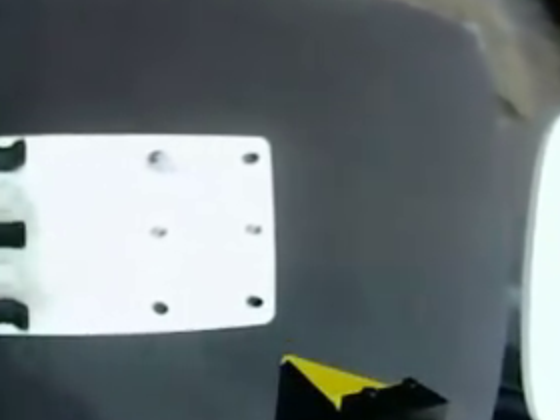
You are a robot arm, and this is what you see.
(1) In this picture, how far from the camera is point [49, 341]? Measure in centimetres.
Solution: 28.2 cm
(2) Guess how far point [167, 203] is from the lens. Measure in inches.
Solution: 12.8 in
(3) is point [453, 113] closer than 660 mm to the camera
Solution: yes
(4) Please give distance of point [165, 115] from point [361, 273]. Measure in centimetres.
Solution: 23.1 cm
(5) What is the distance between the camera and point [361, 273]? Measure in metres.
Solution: 0.403 m
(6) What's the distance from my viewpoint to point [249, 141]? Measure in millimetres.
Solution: 359 mm
